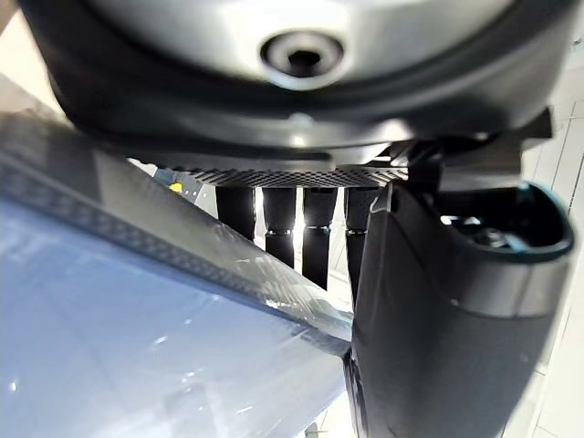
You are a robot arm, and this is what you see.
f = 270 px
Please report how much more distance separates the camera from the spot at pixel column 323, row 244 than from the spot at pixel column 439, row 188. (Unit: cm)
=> 9
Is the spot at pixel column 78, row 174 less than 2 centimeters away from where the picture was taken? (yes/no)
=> no
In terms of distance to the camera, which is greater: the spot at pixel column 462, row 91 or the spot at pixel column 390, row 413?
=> spot at pixel column 390, row 413
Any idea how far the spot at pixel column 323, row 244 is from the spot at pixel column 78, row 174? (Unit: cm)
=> 11
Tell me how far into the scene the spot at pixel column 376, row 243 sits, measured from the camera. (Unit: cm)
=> 6
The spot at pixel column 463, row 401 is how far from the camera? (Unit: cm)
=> 5
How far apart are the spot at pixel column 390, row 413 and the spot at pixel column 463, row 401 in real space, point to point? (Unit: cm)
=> 2
